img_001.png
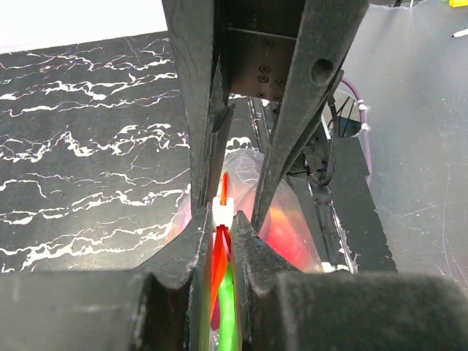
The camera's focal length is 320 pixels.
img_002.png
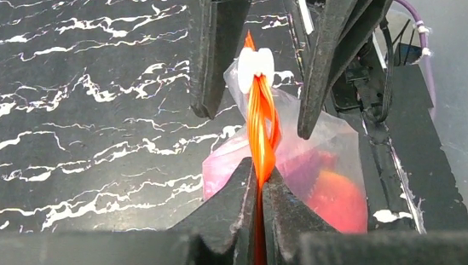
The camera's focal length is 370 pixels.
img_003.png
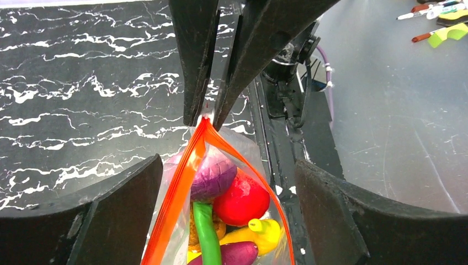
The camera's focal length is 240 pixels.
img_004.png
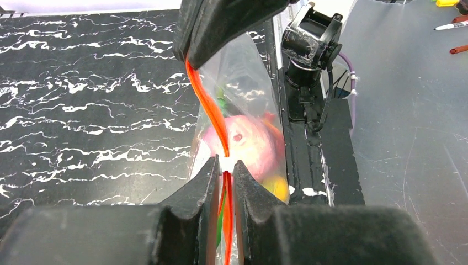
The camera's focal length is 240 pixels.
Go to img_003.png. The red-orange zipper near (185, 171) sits 0.13 metres from the camera.
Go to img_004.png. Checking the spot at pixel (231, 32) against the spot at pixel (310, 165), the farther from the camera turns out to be the spot at pixel (310, 165).
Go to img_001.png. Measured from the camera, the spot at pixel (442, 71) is 0.52 metres away.
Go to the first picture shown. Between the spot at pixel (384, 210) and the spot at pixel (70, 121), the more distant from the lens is the spot at pixel (70, 121).
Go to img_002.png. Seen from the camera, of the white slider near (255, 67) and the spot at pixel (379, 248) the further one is the white slider near (255, 67).
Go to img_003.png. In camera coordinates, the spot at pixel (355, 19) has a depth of 0.54 metres.
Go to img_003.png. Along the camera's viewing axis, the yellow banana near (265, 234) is 0.25 metres out.
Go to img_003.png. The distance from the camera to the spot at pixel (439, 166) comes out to 0.41 metres.
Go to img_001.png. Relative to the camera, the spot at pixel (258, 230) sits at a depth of 0.15 metres.
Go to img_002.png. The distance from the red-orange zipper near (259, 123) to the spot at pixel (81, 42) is 0.50 metres.
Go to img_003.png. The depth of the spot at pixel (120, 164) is 0.39 metres.
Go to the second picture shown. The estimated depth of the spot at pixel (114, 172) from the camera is 0.45 metres.
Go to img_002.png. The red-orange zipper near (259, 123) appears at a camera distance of 0.12 metres.
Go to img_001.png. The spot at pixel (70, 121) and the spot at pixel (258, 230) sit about 0.45 metres from each other.
